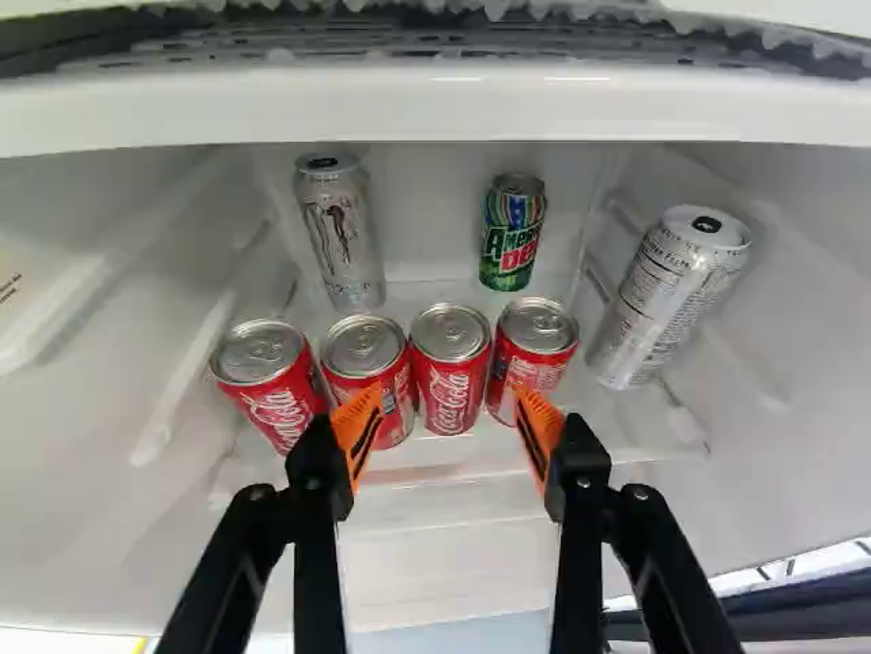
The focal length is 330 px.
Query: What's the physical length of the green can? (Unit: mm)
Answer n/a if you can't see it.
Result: ~127 mm.
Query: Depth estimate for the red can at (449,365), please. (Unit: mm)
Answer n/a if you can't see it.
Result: ~208 mm.
